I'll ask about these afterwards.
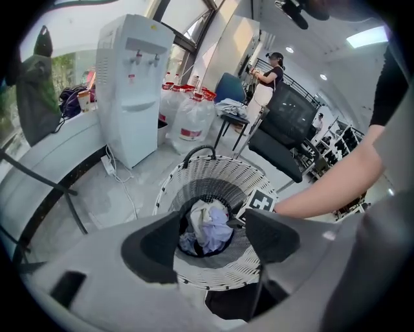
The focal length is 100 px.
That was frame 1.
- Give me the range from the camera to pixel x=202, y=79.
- 1.272 metres
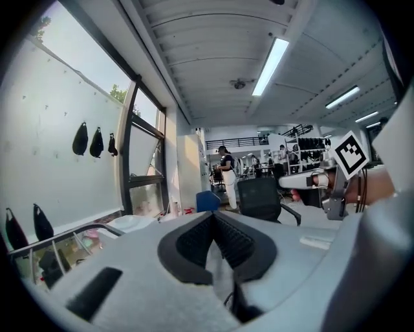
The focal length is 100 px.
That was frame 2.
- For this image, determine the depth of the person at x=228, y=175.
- 2.317 metres
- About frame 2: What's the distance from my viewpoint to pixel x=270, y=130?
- 4.100 metres
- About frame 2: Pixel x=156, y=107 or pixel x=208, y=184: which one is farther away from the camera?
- Pixel x=208, y=184
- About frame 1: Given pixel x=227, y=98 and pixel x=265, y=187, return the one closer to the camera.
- Pixel x=265, y=187
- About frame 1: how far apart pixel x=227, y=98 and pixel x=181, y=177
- 1.094 metres
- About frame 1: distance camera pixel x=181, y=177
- 0.315 metres
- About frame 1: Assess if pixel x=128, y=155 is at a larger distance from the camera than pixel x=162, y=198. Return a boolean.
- True
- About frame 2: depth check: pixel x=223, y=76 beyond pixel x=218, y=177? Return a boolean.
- False
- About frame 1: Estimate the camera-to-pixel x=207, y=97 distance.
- 0.837 metres
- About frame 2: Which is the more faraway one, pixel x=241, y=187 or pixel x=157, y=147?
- Pixel x=157, y=147
